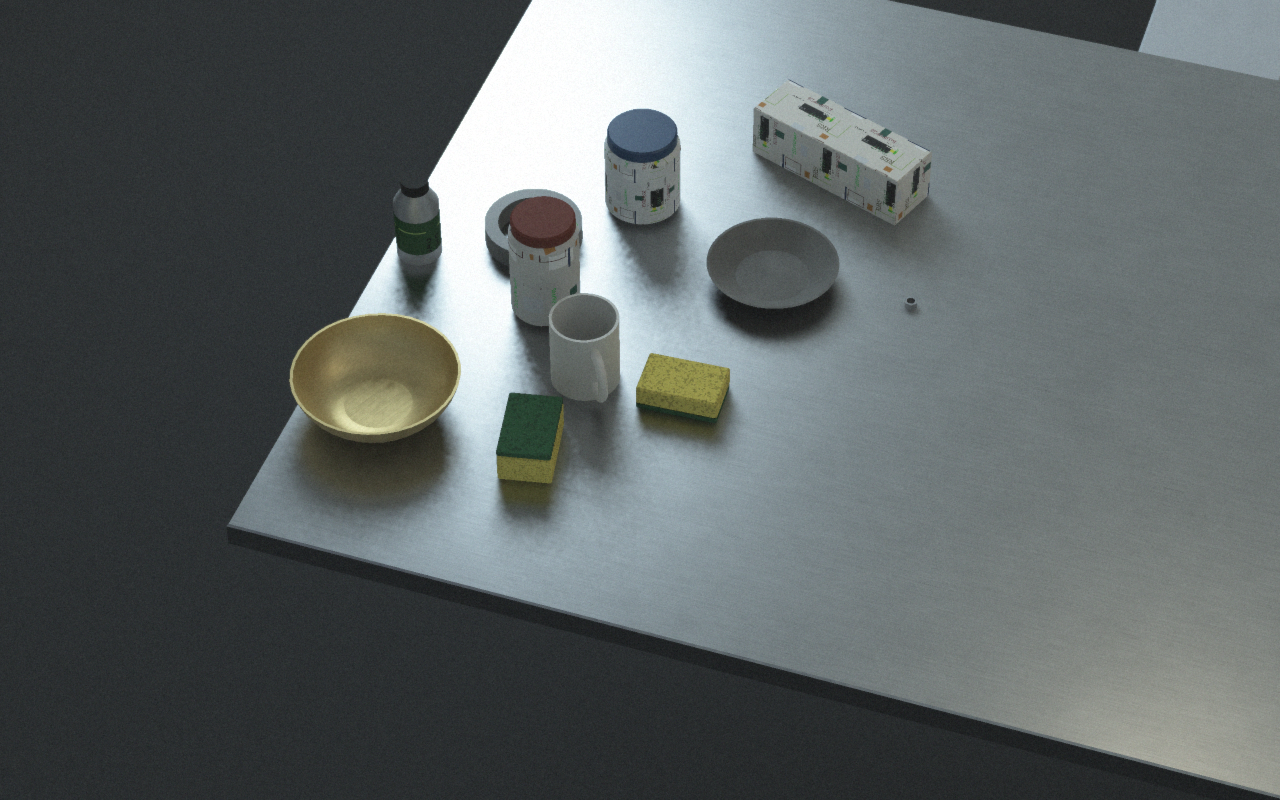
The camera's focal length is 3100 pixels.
* **more remote of the spot at pixel 433,154 and the bottle near 417,220:** The spot at pixel 433,154.
* **the mug near 584,347 camera range:** 3.13 m.
* **depth of the bowl near 375,377:** 3.20 m.
* **the spot at pixel 315,293 range from camera:** 4.58 m.
* **3D dist the spot at pixel 433,154 to the bottle near 417,220:** 1.53 m.
* **depth to the jar near 642,166:** 3.30 m.
